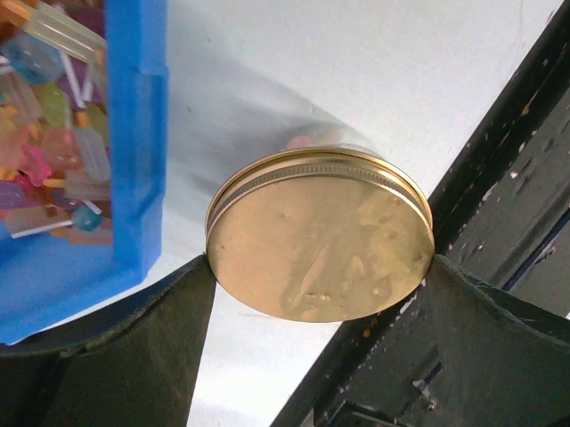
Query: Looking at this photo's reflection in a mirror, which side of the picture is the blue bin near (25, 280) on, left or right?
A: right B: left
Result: A
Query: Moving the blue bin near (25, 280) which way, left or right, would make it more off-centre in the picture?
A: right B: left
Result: B
